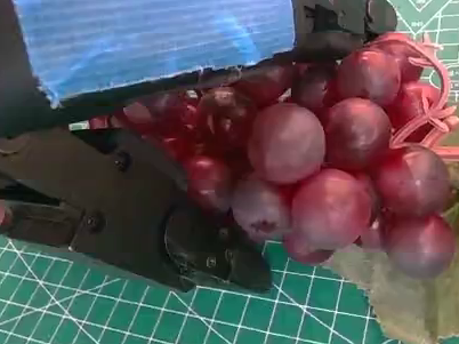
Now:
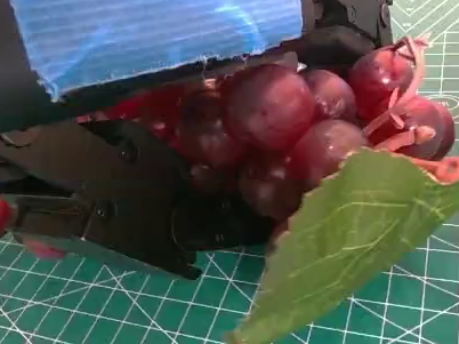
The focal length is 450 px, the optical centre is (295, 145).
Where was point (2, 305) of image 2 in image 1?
[54, 294]
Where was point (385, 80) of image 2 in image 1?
moved
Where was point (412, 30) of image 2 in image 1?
out of view
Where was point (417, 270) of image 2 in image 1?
hidden
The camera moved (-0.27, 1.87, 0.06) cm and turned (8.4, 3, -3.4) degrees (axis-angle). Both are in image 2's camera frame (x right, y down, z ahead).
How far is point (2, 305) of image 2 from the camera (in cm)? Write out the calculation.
In image 1: (54, 294)
Lens distortion: small
Corrected for the turn = (54, 294) rotated by (-8.4, -3, 3.4) degrees = (-5, 361)
Parallax in y = 361 - 305 = 56 px
Pixels from centre = 361 - 145 = 216 px
Depth = (focal length * move down - pixels from centre * move ahead) / parallax = (450 * 1.87 - 216 * 0.06) / 56 = (841.5 - 12.96) / 56 = 828.54 / 56 = 14.8 cm
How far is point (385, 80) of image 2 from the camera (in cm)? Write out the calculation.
In image 1: it moved, so can't triangulate
Depth by eye ~ 11.4 cm
